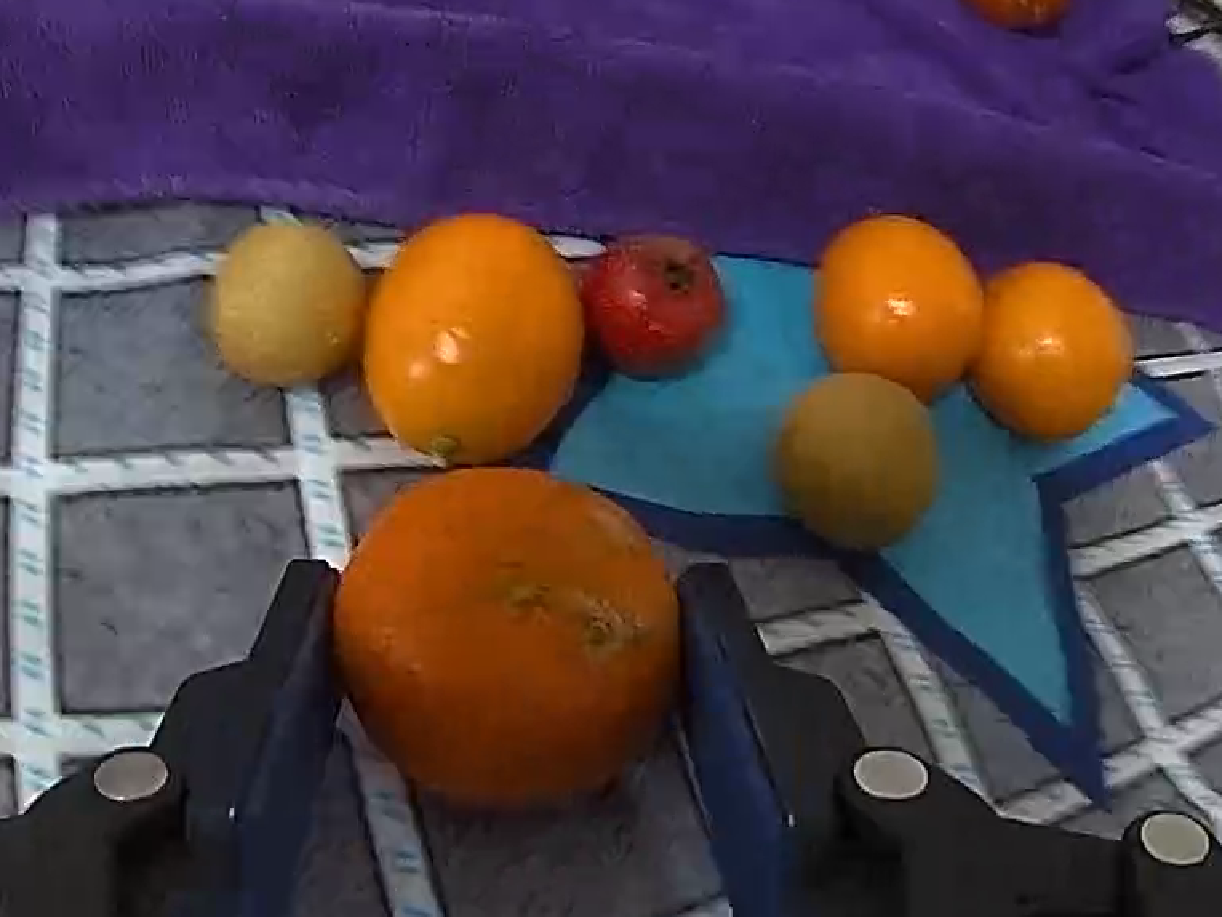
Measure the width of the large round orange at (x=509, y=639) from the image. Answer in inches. That'd be about 1.5 inches.
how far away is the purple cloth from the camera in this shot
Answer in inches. The camera is 9.4 inches from the purple cloth.
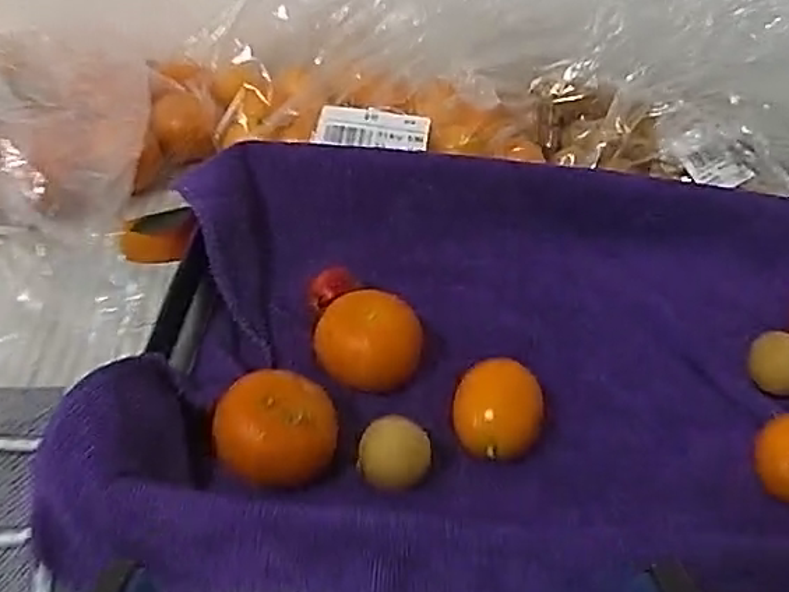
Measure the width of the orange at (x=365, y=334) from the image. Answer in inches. That'd be about 1.6 inches.
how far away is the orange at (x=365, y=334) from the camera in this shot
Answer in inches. The camera is 12.1 inches from the orange at (x=365, y=334).
